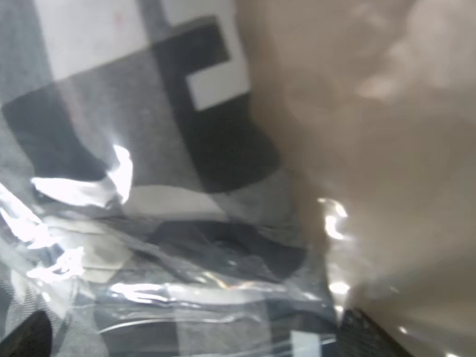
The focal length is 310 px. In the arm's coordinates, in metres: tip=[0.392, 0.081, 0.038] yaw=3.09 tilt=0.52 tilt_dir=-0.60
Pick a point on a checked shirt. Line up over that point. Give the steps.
Checked shirt: pixel (69, 7)
Where the gripper would land: (216, 306)
Error right in the picture ≈ -0.019 m
Error up in the picture ≈ 0.085 m
Picture right, in the arm's axes = (cos(yaw), sin(yaw)) = (cos(3.09), sin(3.09)) = (-0.999, 0.052)
Picture up, in the arm's axes = (-sin(yaw), cos(yaw)) = (-0.052, -0.999)
Move = error right × picture right + error up × picture up = -0.019 × (-0.999, 0.052) + 0.085 × (-0.052, -0.999) = (0.015, -0.086) m
New position = tip + move = (0.392, 0.081) + (0.015, -0.086) = (0.407, -0.005) m
Length of the move = √(0.015² + (-0.086)²) = 0.087 m
Lined up before the move (within 0.02 m)? 0.087 ≥ 0.02, so no
